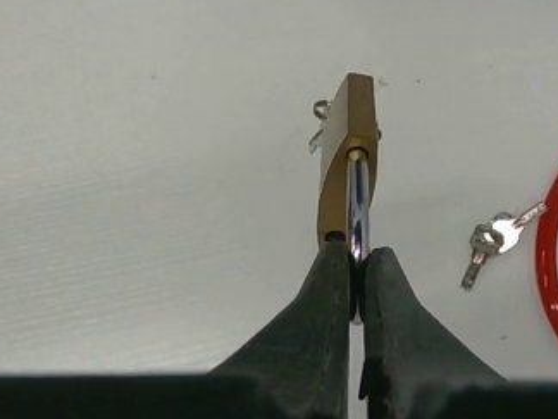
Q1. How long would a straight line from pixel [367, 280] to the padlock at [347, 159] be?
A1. ~4.5 cm

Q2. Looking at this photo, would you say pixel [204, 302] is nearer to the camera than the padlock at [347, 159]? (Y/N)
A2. N

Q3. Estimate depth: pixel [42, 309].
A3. ~38.4 cm

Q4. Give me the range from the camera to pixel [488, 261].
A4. ~39.3 cm

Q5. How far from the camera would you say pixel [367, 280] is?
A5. ~12.3 cm

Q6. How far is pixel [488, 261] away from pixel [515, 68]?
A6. ~13.3 cm

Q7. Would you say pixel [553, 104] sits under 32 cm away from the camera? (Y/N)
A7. N

